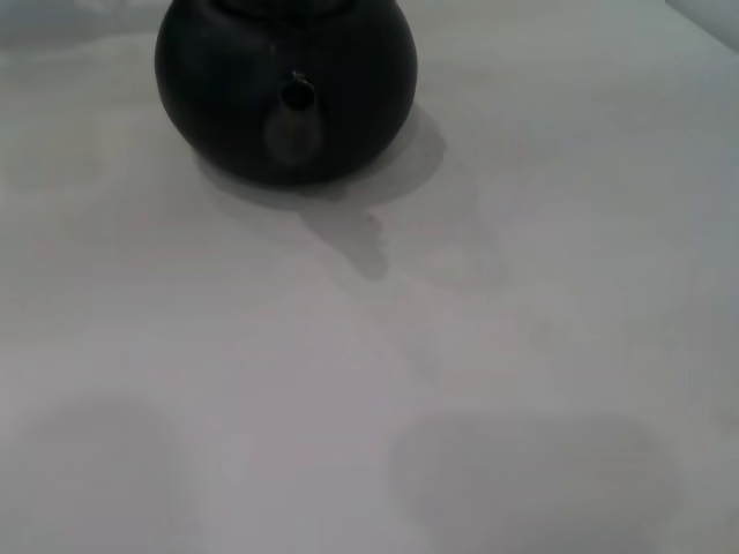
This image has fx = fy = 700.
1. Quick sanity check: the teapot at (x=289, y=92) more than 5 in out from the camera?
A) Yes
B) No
A
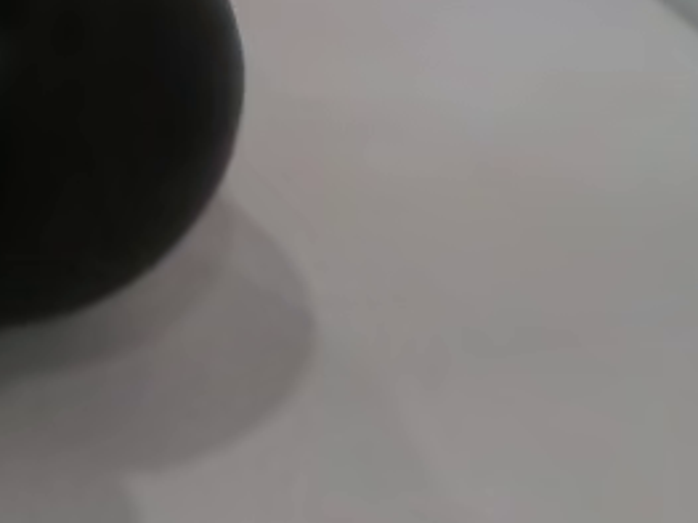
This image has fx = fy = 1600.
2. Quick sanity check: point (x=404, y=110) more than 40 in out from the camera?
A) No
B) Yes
A
